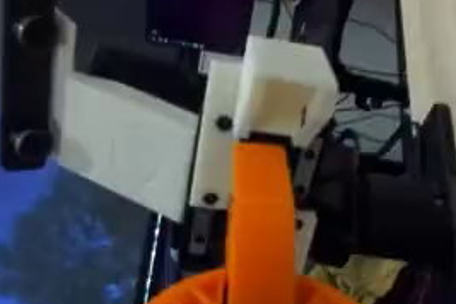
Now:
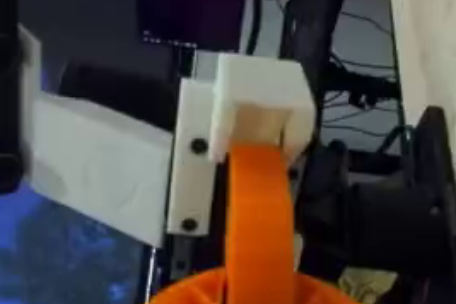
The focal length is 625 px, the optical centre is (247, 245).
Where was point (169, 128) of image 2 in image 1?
[194, 108]
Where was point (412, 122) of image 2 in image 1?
[419, 118]
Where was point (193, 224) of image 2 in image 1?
[214, 199]
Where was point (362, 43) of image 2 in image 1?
[368, 49]
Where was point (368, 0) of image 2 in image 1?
[374, 8]
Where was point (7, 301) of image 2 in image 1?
[7, 293]
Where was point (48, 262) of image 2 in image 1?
[49, 255]
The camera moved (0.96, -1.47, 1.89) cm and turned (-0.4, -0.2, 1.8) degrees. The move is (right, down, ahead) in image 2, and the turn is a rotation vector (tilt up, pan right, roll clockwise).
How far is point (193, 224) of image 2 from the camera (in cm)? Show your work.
Same point in image 1: (214, 199)
Lens distortion: small
With the camera's turn undone = (214, 199) rotated by (0.4, 0.2, -1.8) degrees = (215, 196)
Parallax in y = 196 − 224 = -28 px
Pixels from centre = 196 − 245 = -49 px
Depth = (focal length × move down − pixels from centre × move ahead) ÷ parallax = (625 × (-1.47) − (-49) × 1.89) ÷ (-28) = (-918.75 − (-92.61)) ÷ (-28) = -826.14 ÷ (-28) = 29.5 cm
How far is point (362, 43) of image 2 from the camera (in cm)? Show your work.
Same point in image 1: (368, 49)
Lens distortion: small
With the camera's turn undone = (368, 49) rotated by (0.4, 0.2, -1.8) degrees = (364, 40)
Parallax in y = 40 − 43 = -3 px, too small to triangulate
Estimated depth ≈ 223.3 cm
